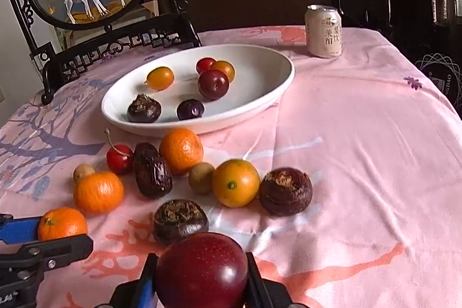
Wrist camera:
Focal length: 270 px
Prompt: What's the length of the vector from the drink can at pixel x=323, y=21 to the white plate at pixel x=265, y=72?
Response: about 153 millimeters

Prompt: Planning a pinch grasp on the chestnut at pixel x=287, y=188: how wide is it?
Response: about 39 millimeters

